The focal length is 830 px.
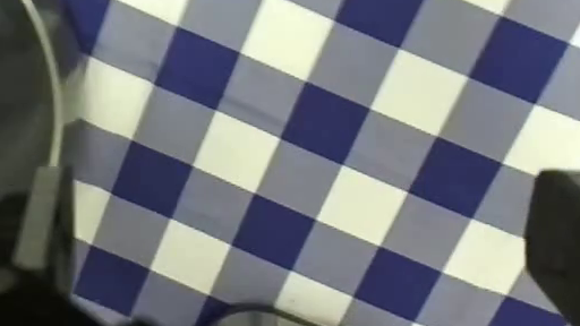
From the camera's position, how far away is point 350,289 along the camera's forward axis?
1.881ft

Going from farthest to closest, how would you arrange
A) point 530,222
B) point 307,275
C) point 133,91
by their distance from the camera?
1. point 307,275
2. point 133,91
3. point 530,222

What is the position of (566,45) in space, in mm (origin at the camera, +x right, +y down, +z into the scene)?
(159, -70, 520)

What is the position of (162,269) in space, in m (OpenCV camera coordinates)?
(-0.088, 0.073, 0.568)

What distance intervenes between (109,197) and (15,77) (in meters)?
0.135

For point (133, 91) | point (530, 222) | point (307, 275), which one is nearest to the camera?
point (530, 222)

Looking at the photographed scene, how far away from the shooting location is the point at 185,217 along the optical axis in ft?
1.822

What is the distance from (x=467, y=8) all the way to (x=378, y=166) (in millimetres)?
111

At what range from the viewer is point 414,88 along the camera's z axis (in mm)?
527

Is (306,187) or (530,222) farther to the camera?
(306,187)

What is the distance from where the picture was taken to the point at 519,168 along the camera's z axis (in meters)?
0.546

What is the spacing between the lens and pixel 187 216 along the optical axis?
55.5 cm

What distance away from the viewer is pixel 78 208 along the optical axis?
55.2 cm

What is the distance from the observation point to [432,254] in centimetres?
56.6

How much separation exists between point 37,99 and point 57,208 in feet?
1.064

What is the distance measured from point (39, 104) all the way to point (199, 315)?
0.207 metres

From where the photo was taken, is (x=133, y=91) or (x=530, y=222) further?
(x=133, y=91)

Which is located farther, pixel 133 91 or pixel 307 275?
pixel 307 275

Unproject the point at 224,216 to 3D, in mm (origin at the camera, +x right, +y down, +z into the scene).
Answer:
(-44, 36, 555)

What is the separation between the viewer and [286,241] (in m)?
0.562

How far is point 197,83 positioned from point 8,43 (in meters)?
0.133

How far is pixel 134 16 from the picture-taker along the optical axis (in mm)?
506

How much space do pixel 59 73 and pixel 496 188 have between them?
0.924 ft
